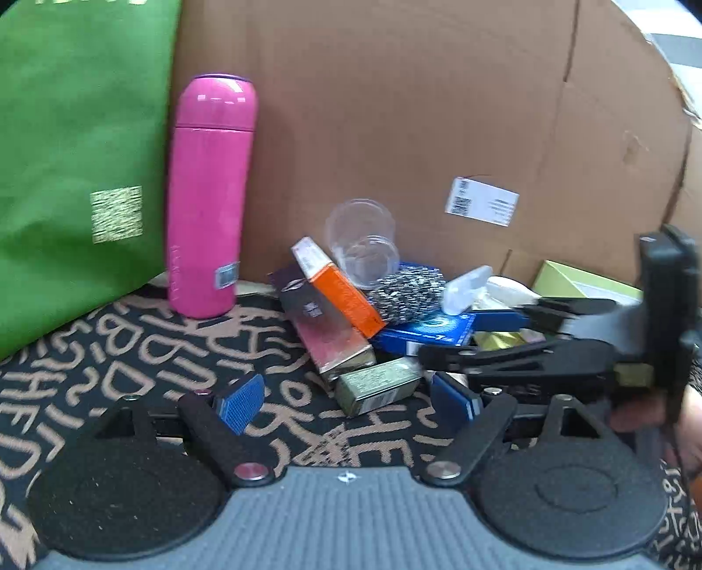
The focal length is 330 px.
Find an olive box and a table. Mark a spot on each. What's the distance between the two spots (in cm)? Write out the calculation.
Olive box: pixel (377, 384), depth ~ 20.9 cm
Table: pixel (110, 351), depth ~ 19.5 cm
Difference across the image ~ 19.8 cm
Depth difference = 20.9 - 19.5 = 1.4 cm
Distance = sqrt(difference across the image**2 + depth difference**2) = sqrt(19.8**2 + 1.4**2) = 19.8 cm
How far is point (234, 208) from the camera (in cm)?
23.9
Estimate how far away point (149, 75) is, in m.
0.174
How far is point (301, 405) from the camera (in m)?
0.206
